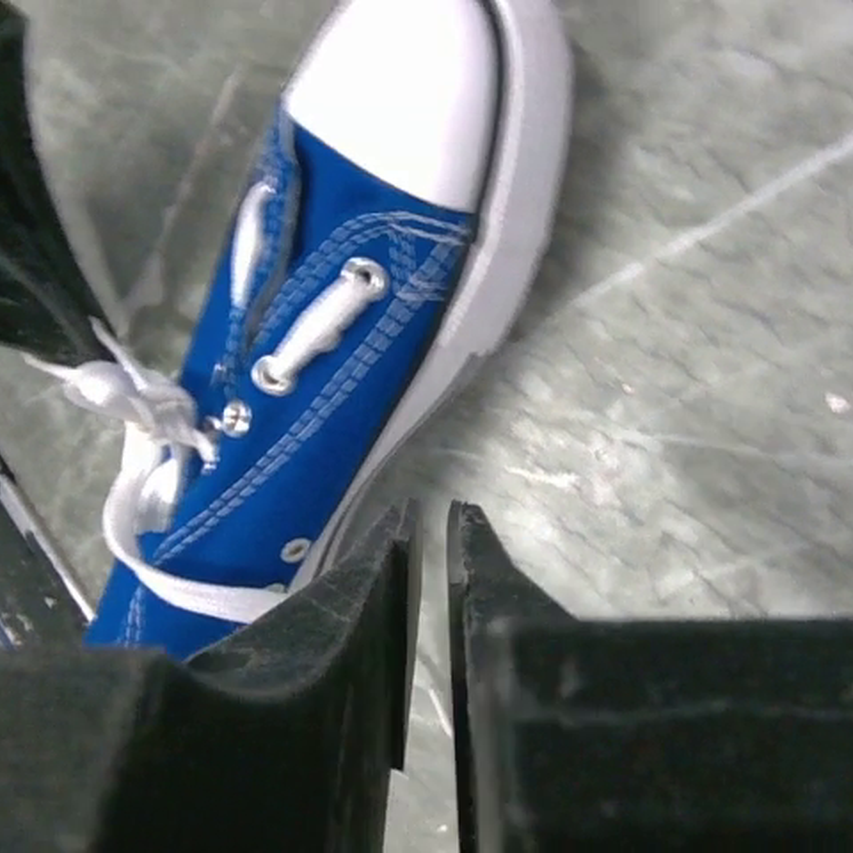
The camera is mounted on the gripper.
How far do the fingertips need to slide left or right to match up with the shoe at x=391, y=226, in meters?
0.011 meters left
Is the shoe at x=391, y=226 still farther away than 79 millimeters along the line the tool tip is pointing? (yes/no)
no
